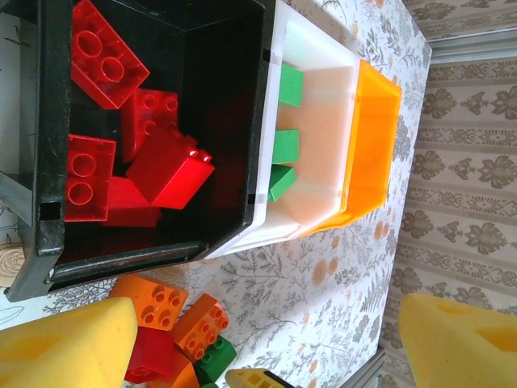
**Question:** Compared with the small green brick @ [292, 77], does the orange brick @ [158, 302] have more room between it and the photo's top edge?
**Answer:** yes

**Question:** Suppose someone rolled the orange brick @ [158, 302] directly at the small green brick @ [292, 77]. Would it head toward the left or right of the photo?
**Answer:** right

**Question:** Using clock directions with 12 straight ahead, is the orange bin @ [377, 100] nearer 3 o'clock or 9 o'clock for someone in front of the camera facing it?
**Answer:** 9 o'clock

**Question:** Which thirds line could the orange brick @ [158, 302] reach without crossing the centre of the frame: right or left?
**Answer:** left

